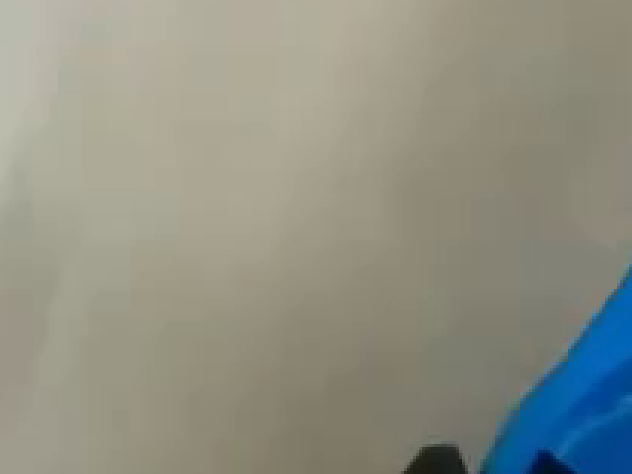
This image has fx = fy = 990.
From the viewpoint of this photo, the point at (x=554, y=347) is 13 centimeters away.
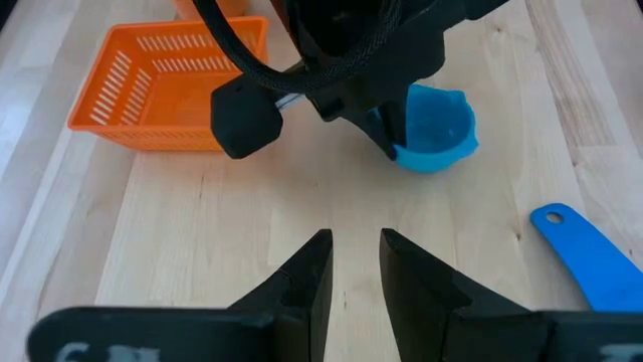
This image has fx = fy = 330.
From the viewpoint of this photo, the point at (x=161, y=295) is 25 centimeters away.
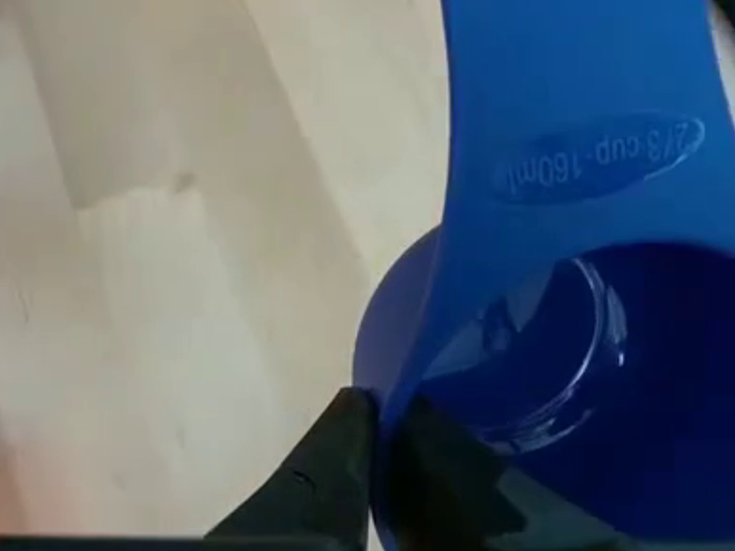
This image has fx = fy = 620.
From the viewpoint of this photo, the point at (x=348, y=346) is 22 centimeters away.
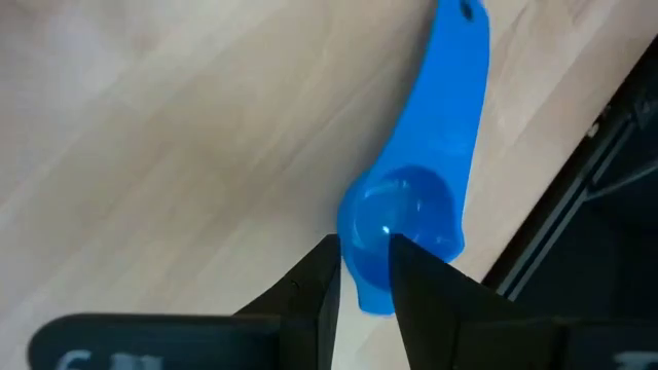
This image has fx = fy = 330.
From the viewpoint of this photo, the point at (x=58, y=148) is 9 centimeters away.
